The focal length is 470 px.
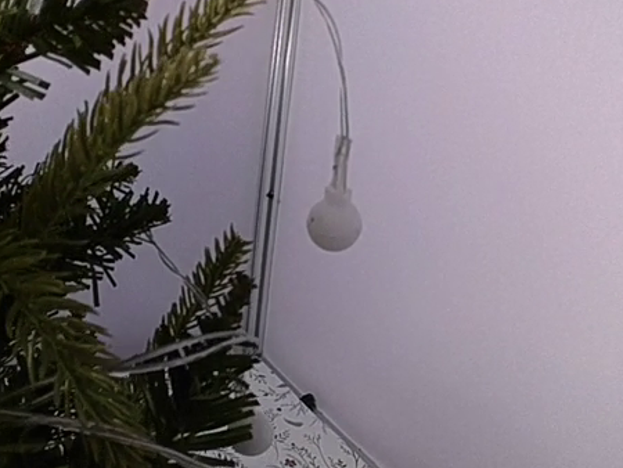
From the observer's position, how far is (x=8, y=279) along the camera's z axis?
9.4 cm

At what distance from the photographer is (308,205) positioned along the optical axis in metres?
0.719

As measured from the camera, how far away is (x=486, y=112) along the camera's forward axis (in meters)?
0.430

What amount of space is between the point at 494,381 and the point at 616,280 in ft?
0.504

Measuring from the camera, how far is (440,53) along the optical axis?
482 millimetres

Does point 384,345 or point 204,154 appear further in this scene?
point 204,154

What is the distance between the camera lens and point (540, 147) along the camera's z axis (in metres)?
0.378

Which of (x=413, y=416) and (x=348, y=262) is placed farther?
(x=348, y=262)

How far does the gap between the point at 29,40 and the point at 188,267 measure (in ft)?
2.279

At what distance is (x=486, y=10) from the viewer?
0.422 metres

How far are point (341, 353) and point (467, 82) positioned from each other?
0.383 m

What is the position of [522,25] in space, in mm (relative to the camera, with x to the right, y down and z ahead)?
(199, -197, 386)

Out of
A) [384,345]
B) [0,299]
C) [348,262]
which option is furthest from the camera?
[348,262]

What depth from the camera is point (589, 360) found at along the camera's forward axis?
0.326 m

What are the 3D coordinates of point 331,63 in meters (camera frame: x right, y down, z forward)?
(0.032, -0.253, 0.669)

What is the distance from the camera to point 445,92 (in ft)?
1.565

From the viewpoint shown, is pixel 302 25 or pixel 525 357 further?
pixel 302 25

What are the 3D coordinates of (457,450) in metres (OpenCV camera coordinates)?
(0.153, 0.218, 0.433)

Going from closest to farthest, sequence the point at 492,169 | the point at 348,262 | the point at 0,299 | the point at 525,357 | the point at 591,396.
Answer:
the point at 0,299 < the point at 591,396 < the point at 525,357 < the point at 492,169 < the point at 348,262

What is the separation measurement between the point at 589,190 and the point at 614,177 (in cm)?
2.5

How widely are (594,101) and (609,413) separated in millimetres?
246

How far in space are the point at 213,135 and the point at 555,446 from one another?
0.652 meters

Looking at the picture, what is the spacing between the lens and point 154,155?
28.01 inches
